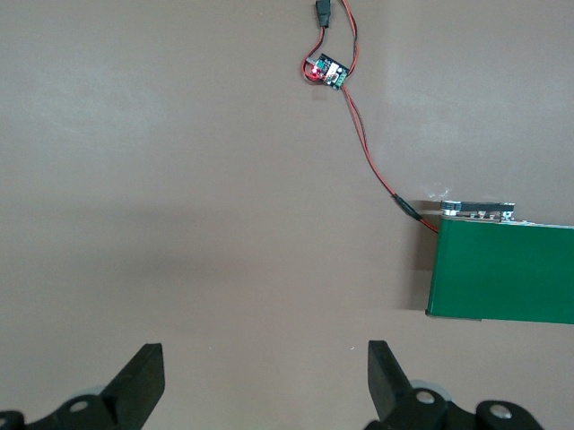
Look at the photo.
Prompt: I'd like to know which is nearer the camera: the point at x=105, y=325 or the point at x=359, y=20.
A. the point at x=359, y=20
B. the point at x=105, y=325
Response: A. the point at x=359, y=20

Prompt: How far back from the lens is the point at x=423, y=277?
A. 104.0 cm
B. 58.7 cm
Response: B. 58.7 cm

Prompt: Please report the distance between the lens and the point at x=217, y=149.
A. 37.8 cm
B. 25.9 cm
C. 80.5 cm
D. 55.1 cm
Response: D. 55.1 cm

